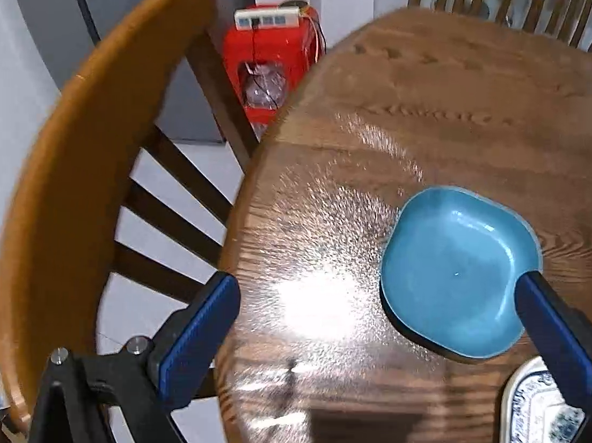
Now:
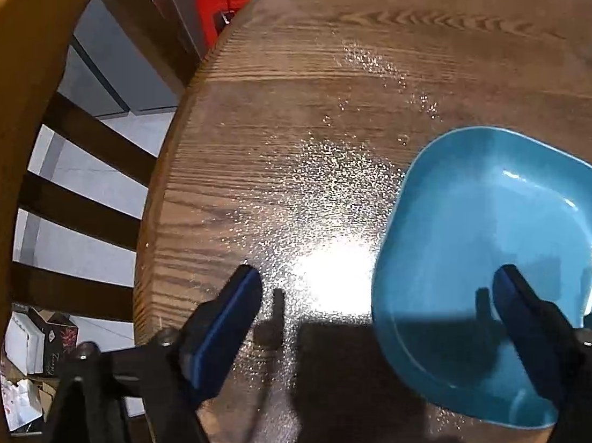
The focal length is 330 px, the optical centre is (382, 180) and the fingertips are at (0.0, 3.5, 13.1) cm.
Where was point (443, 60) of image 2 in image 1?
[431, 142]
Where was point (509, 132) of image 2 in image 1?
[462, 192]
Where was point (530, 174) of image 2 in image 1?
[474, 217]
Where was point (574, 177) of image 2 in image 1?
[502, 220]
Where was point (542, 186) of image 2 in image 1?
[481, 225]
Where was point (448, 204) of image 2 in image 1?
[423, 233]
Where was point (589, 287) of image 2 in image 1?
[505, 291]
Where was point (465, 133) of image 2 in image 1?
[435, 191]
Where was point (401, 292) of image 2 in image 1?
[395, 284]
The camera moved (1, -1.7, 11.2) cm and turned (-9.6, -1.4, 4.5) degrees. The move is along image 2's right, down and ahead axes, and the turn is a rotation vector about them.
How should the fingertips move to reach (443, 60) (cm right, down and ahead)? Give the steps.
Same point in image 1: (431, 142)
Lens distortion: too large to triangulate
Depth ~ 20.2 cm
Right of the camera ~ 4.0 cm
Down from the camera ~ -7.8 cm
Offset = (right, down, depth) - fingertips = (4.0, -7.8, 20.2) - (0.0, 3.5, 13.1) = (4.0, -11.3, 7.1) cm
Between the fingers? no
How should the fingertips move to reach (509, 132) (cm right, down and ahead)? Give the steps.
Same point in image 1: (462, 192)
Lens distortion: too large to triangulate
Depth ~ 15.3 cm
Right of the camera ~ 6.3 cm
Down from the camera ~ -2.4 cm
Offset = (right, down, depth) - fingertips = (6.3, -2.4, 15.3) - (0.0, 3.5, 13.1) = (6.3, -5.9, 2.2) cm
Between the fingers? no
